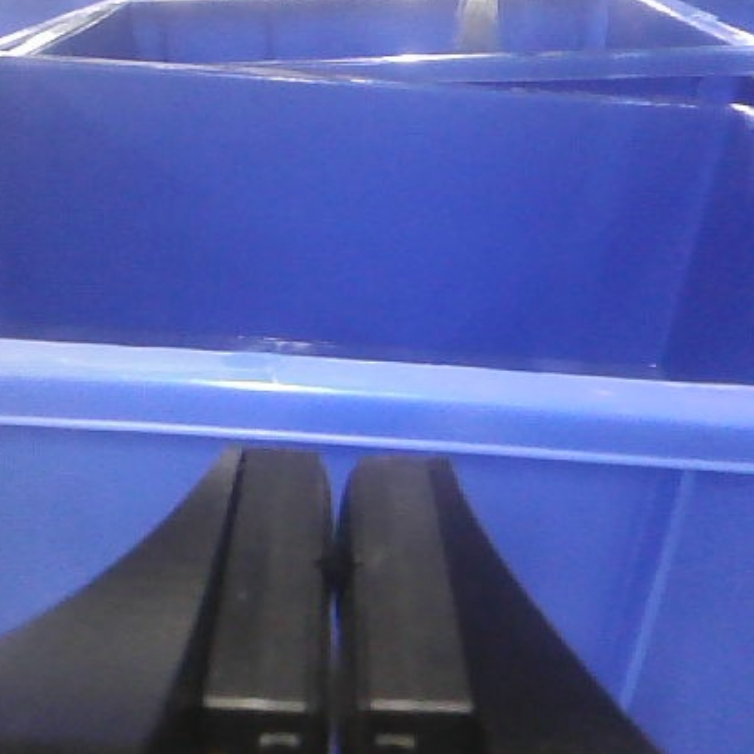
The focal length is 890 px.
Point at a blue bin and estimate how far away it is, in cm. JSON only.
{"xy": [587, 29], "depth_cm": 83.2}
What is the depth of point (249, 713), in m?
0.072
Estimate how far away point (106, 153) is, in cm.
52.5
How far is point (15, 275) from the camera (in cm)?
55.2
